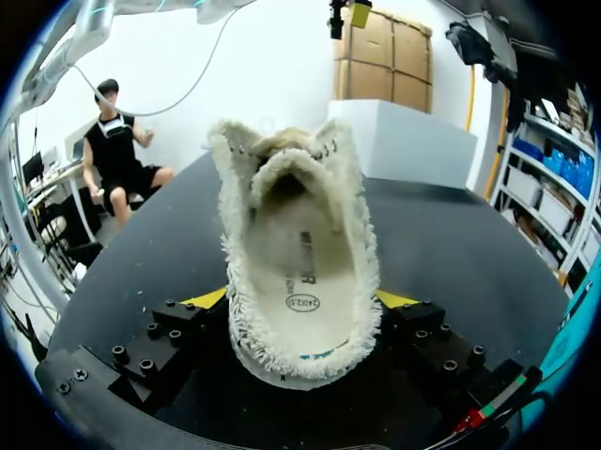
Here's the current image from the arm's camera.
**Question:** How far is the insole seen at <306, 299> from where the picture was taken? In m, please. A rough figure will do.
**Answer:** Approx. 0.10 metres.

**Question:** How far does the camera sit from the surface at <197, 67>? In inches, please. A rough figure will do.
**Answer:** Approx. 41 inches.

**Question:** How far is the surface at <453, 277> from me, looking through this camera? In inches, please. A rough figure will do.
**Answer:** Approx. 5 inches.

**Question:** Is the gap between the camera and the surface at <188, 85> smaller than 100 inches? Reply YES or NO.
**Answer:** YES.

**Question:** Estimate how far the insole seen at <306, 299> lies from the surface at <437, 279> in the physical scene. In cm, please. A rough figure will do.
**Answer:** Approx. 12 centimetres.

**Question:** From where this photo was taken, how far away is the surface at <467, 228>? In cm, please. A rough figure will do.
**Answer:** Approx. 21 centimetres.

